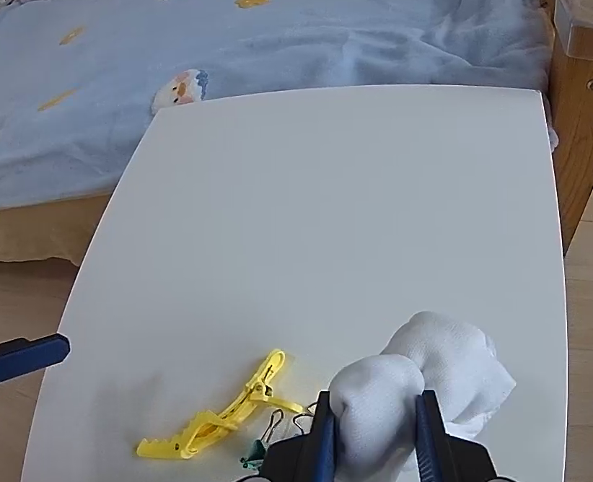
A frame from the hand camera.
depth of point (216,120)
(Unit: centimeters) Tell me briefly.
Around 37 centimetres.

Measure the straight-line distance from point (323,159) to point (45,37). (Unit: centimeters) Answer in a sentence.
The distance is about 116 centimetres.

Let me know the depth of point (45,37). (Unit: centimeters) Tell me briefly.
Approximately 102 centimetres.

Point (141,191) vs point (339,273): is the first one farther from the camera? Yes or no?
Yes.

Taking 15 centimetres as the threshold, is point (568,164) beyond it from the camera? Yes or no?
Yes.

